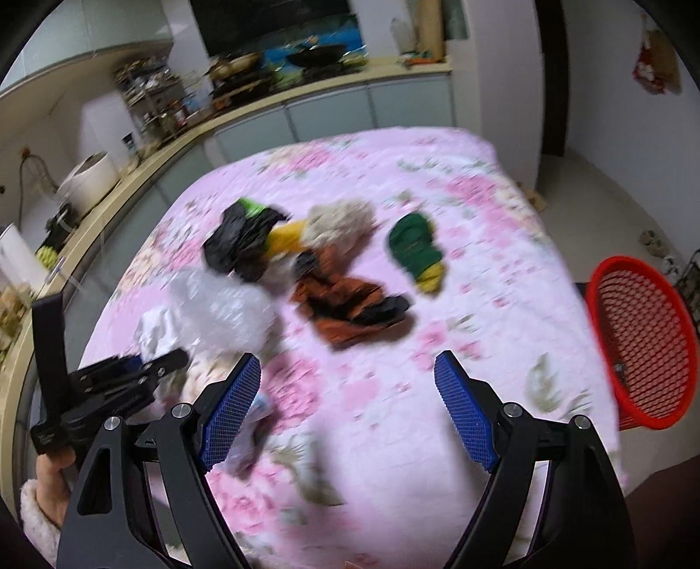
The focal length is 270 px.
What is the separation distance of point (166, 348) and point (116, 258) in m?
0.600

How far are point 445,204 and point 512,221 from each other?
0.079m

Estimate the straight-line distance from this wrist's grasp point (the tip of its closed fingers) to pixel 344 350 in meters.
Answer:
0.074

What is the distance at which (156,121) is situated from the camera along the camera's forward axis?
3.153ft

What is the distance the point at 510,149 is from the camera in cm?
86.6

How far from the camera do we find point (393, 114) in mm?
1017

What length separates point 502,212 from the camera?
255 millimetres

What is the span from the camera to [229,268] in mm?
214

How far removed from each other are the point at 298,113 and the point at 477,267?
44.13 inches

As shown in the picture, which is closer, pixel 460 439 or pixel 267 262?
pixel 460 439

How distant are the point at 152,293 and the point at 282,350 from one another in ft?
0.843

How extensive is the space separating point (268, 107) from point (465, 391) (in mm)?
1267

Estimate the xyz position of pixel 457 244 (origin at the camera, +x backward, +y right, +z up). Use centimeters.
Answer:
(-24.1, 10.5, 4.1)

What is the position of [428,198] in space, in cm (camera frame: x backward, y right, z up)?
(-30.0, 9.7, 10.6)

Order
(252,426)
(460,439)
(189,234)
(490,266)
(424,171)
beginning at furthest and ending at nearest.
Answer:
(189,234), (424,171), (490,266), (252,426), (460,439)

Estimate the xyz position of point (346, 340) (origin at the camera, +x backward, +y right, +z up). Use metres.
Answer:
(-0.200, -0.001, -0.040)

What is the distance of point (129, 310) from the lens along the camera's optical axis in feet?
1.008

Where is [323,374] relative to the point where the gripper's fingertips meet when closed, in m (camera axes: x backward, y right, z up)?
(-0.063, -0.019, -0.028)

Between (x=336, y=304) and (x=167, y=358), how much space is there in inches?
6.33

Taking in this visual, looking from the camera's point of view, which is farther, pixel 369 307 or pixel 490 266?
pixel 490 266

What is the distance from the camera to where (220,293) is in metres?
0.185

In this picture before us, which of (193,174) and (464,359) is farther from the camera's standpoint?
(193,174)

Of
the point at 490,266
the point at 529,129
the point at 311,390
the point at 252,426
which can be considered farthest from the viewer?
the point at 529,129

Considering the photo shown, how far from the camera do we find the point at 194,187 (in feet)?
1.695

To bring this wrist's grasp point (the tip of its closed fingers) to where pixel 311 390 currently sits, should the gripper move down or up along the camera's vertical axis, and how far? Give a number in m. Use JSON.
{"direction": "down", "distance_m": 0.038}

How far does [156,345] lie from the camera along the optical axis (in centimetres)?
20.5

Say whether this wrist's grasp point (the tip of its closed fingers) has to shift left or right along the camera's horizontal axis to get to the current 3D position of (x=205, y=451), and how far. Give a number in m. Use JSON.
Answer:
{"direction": "left", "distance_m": 0.043}
